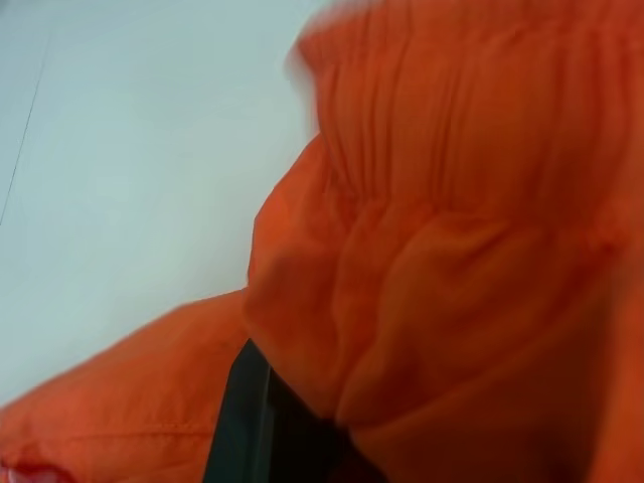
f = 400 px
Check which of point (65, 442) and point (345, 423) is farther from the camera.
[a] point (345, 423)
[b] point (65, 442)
[b]
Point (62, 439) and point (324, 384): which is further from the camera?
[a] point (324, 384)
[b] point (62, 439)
[b]
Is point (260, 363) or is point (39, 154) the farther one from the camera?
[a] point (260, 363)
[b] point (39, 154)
[b]
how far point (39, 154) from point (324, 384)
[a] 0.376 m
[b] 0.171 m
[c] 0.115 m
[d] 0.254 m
[a]
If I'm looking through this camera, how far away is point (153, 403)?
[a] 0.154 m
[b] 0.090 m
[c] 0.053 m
[b]
